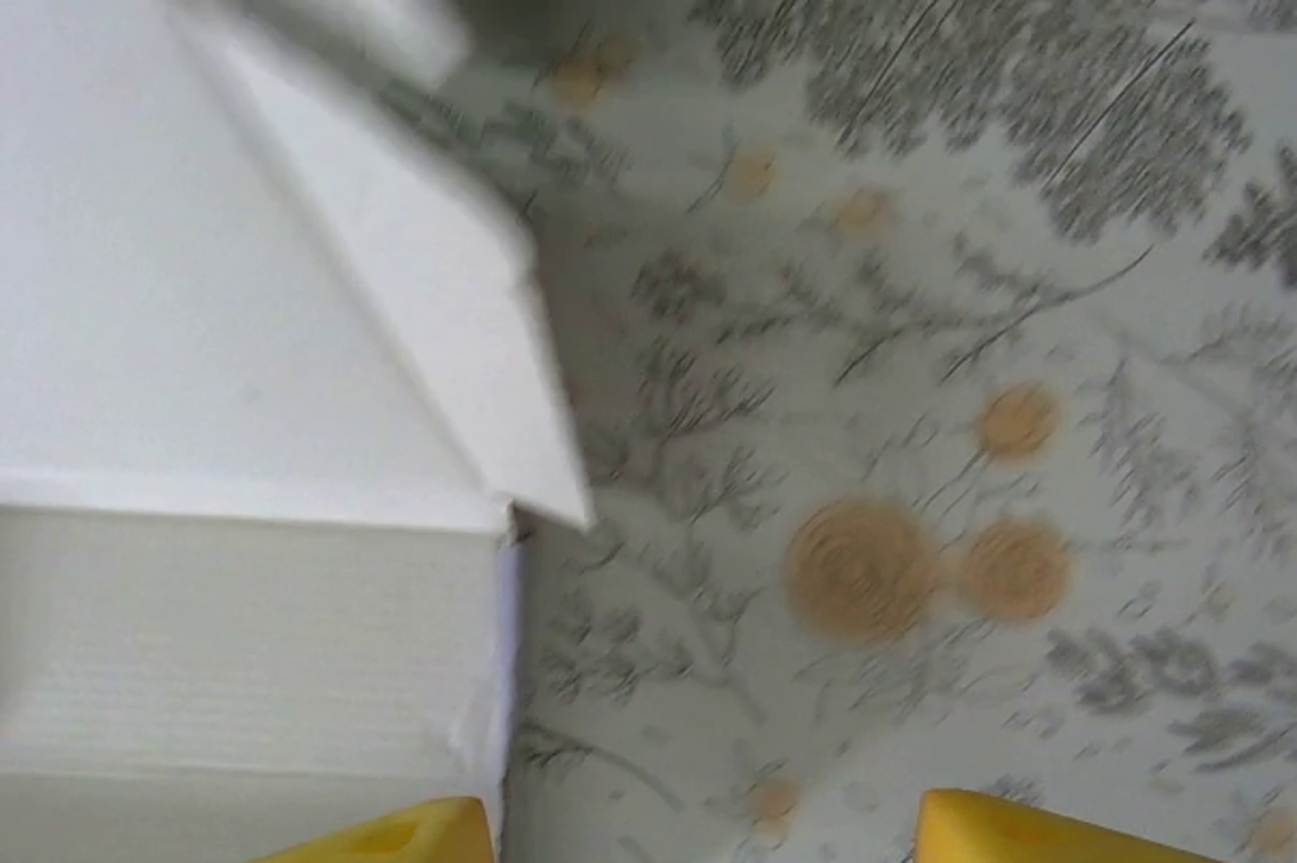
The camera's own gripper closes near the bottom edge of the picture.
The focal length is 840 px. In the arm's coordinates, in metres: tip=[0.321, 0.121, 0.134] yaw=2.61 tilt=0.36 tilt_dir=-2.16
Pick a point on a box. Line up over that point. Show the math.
Box: at (239, 582)
Where the gripper would land: (686, 613)
Error right in the picture: about -0.116 m
Error up in the picture: about 0.012 m
Picture right, in the arm's axes = (cos(yaw), sin(yaw)) = (cos(2.61), sin(2.61)) = (-0.862, 0.507)
Picture up, in the arm's axes = (-sin(yaw), cos(yaw)) = (-0.507, -0.862)
Move = error right * picture right + error up * picture up = -0.116 * (-0.862, 0.507) + 0.012 * (-0.507, -0.862) = (0.094, -0.069) m
New position = tip + move = (0.321, 0.121) + (0.094, -0.069) = (0.415, 0.052) m
Length of the move = sqrt(0.094^2 + (-0.069)^2) = 0.117 m
Lined up to begin with (within 0.02 m)? 0.117 >= 0.02, so no
